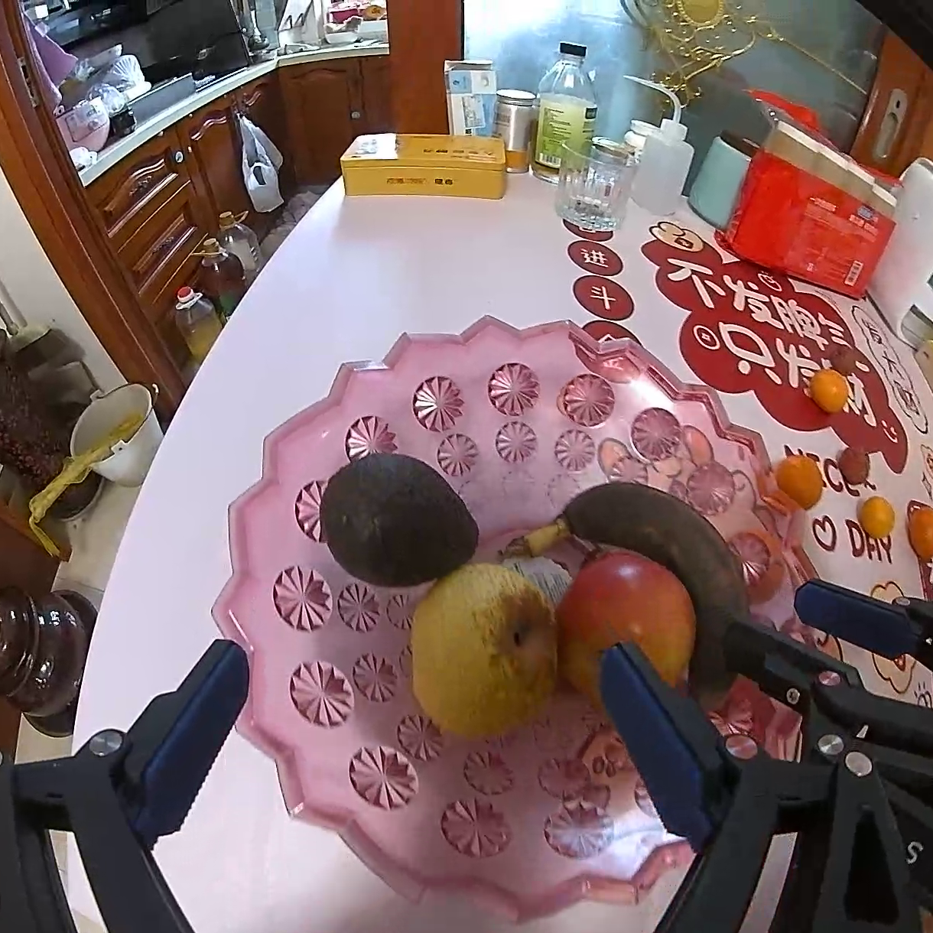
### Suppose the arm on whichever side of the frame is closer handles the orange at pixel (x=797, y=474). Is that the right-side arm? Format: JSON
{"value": "yes"}

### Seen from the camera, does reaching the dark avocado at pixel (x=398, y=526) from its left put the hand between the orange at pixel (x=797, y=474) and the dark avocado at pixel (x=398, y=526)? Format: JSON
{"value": "no"}

